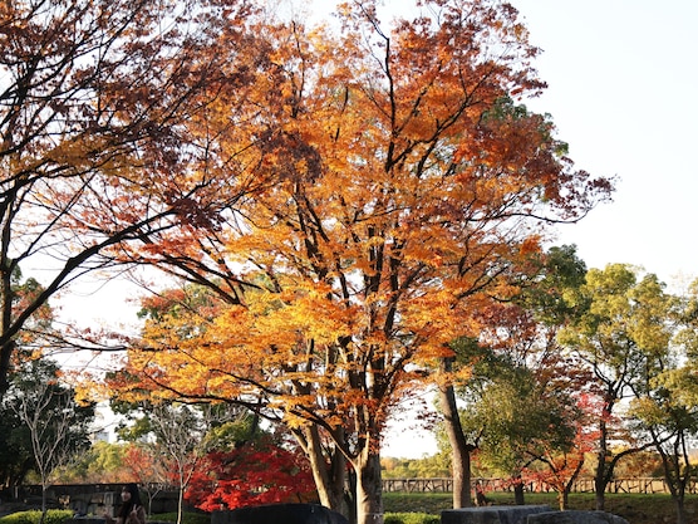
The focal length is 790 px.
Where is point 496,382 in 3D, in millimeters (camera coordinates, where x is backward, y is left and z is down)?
(-20904, -3897, 3183)

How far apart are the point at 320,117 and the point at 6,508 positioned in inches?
834

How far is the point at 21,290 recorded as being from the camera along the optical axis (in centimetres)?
2517

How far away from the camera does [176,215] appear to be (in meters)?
9.72

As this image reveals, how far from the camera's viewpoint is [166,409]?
26.1 metres

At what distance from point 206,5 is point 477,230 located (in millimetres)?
6456

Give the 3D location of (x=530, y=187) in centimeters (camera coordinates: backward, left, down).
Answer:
(-1383, -317, -129)

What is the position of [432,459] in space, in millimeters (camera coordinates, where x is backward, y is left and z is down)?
(-40449, -4266, 10070)

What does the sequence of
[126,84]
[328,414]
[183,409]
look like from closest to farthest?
[126,84]
[328,414]
[183,409]

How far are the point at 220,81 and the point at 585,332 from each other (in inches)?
779

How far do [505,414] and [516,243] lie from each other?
750cm

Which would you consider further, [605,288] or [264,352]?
[605,288]

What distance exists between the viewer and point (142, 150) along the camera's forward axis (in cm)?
907

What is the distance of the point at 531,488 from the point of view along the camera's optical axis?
33.6 metres

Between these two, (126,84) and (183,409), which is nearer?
(126,84)

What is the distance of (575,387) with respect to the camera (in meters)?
25.1

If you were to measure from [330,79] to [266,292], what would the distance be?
158 inches

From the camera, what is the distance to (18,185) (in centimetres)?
935

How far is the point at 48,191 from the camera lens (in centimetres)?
1256

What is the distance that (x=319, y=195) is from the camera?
1303 cm

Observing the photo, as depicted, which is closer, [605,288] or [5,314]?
[5,314]

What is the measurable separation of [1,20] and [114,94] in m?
1.35

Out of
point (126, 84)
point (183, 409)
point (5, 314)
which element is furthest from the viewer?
point (183, 409)
